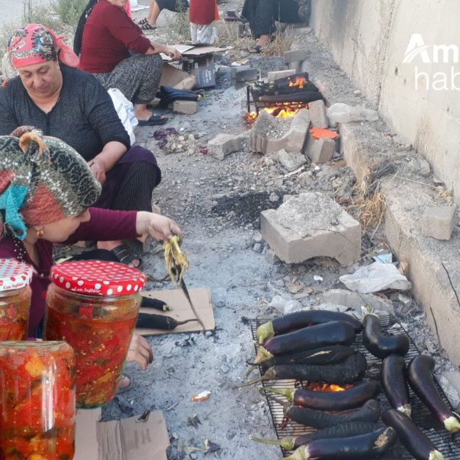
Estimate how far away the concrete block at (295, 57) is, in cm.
860.5
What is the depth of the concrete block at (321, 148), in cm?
583.6
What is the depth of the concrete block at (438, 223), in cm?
380.3
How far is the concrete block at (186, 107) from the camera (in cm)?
759.0
